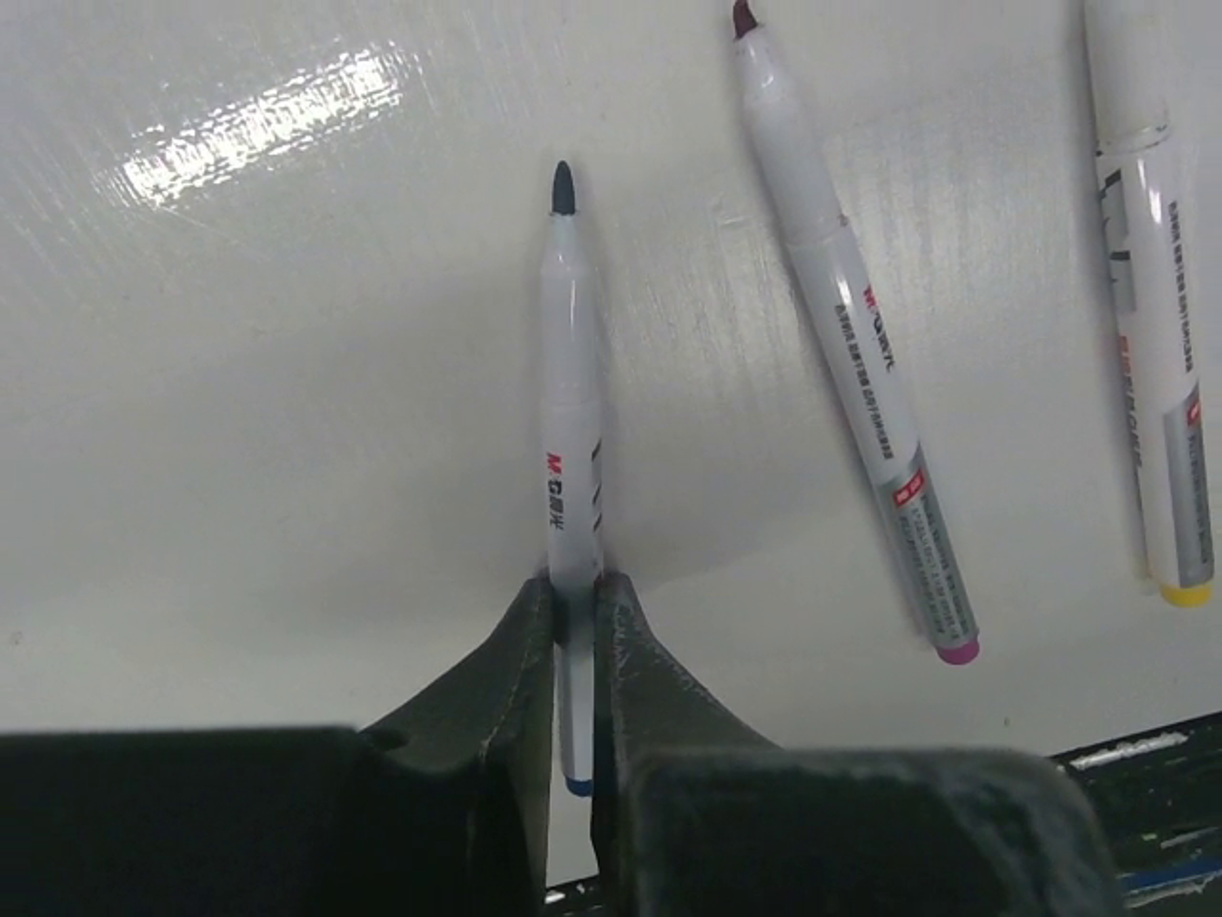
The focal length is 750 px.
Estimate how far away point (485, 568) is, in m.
0.14
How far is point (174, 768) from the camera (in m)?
0.03
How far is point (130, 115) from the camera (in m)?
0.10
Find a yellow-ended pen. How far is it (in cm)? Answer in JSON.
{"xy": [1156, 325], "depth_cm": 12.1}
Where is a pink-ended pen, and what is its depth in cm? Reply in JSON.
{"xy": [860, 344], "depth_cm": 11.8}
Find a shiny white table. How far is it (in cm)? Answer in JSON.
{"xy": [249, 383], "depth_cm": 12.2}
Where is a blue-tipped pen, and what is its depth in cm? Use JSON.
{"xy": [571, 459], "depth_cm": 12.6}
